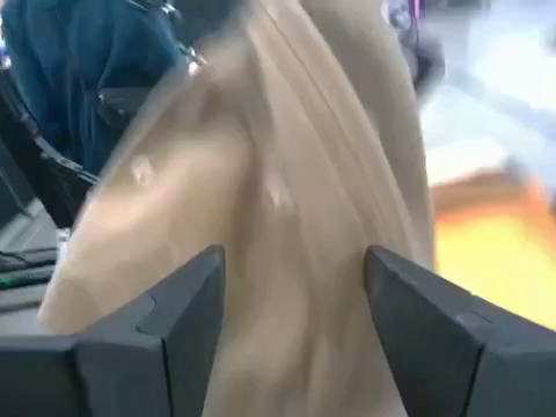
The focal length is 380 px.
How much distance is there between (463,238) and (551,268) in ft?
0.36

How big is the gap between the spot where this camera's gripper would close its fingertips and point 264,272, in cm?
1.3

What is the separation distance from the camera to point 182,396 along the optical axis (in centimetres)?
7.0

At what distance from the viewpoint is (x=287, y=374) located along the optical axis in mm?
114

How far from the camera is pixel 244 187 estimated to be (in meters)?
0.12

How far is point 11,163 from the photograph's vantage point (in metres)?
0.55

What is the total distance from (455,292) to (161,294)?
2.34 inches

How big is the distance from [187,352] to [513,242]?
56.4 centimetres

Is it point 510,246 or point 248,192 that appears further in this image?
point 510,246

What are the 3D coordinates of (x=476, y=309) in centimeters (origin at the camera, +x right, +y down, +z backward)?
(3.6, 1.9, -7.1)

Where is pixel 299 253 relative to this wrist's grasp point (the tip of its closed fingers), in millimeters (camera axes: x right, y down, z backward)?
(2, -5, -5)

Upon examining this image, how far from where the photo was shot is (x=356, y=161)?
0.372 feet

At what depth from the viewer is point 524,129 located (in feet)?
8.00

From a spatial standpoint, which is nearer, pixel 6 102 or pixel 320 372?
pixel 320 372

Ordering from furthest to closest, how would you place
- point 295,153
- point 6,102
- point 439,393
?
point 6,102
point 295,153
point 439,393

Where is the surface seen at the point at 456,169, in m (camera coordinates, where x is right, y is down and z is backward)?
(0.322, -0.070, -0.695)

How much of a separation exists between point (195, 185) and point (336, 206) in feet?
0.15

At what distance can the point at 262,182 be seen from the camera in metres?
0.12

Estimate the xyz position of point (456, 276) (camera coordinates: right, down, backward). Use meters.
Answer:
(0.231, 0.088, -0.498)

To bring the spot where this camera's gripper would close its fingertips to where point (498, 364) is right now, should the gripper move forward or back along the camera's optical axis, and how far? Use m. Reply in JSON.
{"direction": "back", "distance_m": 0.053}

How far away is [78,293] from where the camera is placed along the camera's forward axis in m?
0.12

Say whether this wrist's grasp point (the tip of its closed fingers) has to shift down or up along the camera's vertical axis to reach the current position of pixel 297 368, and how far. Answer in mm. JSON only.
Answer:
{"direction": "down", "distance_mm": 31}

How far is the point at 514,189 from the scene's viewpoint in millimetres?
552

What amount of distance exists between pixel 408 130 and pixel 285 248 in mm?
56

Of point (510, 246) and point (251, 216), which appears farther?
point (510, 246)

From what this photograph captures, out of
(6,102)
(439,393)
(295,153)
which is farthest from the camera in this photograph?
(6,102)
